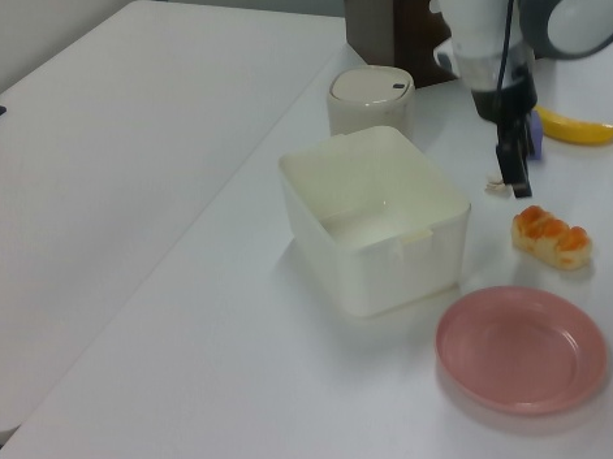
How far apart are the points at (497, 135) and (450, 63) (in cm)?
11.0
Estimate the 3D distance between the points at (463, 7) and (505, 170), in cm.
21.6
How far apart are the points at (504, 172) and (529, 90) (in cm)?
10.3
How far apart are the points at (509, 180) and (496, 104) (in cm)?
9.8
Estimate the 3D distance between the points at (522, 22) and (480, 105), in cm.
17.4
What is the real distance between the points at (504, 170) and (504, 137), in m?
0.042
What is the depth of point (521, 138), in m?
0.981
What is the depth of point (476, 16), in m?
0.857
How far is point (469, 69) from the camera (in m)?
0.915
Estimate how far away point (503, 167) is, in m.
0.961
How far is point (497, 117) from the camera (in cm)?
95.3
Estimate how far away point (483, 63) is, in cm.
89.6
